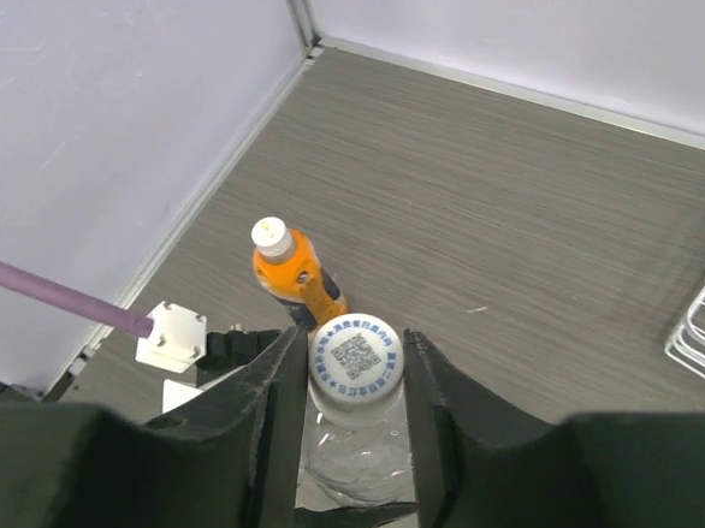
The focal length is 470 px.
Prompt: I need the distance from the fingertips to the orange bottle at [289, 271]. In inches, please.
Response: Around 10.9 inches, I'd say.

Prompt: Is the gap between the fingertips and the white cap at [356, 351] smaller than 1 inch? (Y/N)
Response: Y

